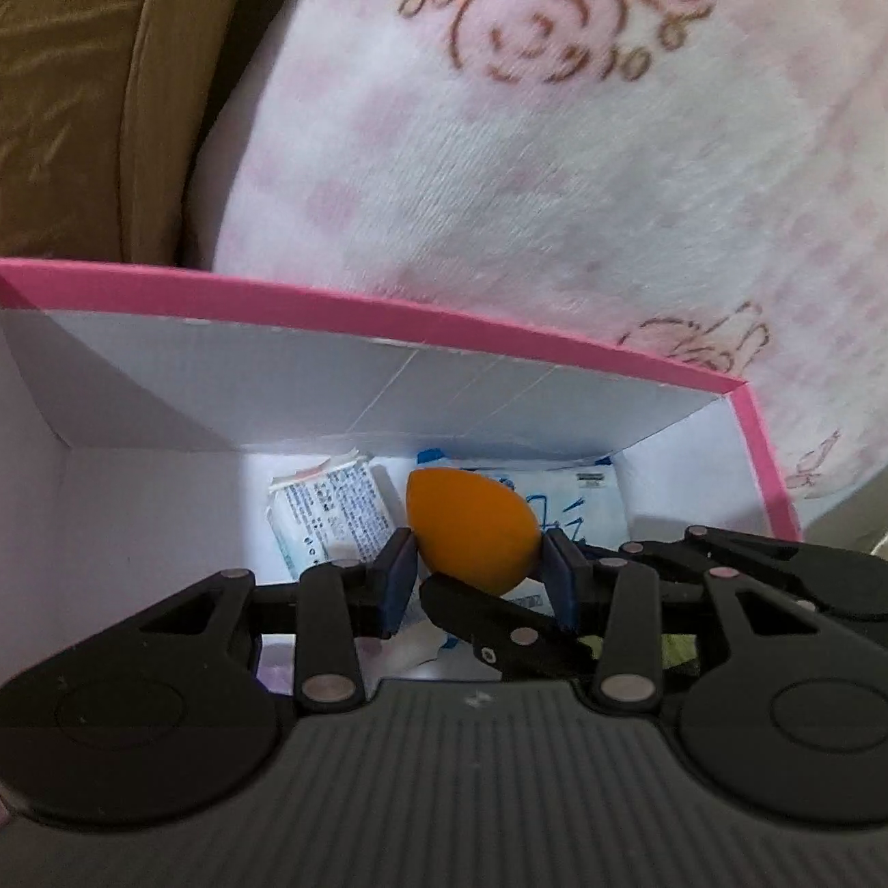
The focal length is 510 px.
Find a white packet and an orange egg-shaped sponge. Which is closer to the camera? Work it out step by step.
White packet: pixel (327, 513), depth ≈ 17.9 cm
Orange egg-shaped sponge: pixel (475, 529), depth ≈ 14.9 cm
Depths: 14.9 < 17.9
Answer: orange egg-shaped sponge
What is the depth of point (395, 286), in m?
0.138
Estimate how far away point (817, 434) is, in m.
0.300
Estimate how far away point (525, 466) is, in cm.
23.8
